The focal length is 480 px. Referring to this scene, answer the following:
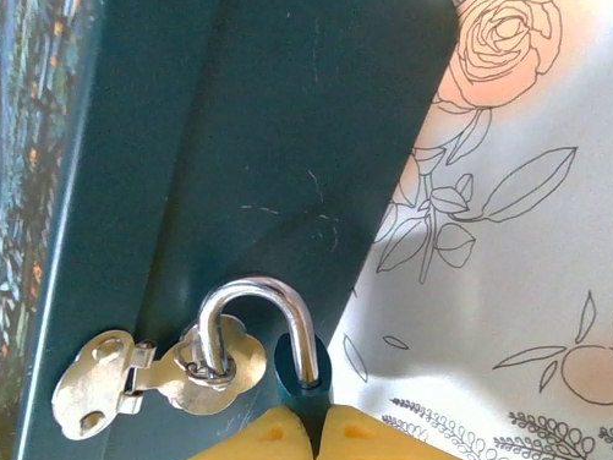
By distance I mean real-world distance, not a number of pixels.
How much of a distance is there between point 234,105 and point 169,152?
0.012m

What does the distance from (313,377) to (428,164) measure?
53mm

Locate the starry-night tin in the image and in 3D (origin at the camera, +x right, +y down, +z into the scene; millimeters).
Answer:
[220,142], at (-13, -14, 75)

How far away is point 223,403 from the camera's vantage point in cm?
9.3

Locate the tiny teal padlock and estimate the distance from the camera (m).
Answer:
(304,378), 0.088 m

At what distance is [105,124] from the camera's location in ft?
0.204

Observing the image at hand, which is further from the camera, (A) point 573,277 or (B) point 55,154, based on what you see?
(A) point 573,277

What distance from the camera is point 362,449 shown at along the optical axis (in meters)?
0.072

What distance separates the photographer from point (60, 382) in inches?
2.89

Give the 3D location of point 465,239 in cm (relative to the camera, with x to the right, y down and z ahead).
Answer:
(3.4, 0.2, 10.1)

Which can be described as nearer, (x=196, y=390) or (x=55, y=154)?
(x=55, y=154)

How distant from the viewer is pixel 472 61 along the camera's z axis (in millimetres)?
101

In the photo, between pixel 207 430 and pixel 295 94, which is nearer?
pixel 295 94

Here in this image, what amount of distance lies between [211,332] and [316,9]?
0.185ft

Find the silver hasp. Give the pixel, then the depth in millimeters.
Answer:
(159, 374), 84 millimeters

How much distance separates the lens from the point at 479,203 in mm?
99

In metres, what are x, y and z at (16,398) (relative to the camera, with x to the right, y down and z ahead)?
(-0.047, 0.027, 0.076)

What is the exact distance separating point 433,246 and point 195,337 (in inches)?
2.15

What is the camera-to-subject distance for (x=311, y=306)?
112 mm

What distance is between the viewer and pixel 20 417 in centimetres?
7.5
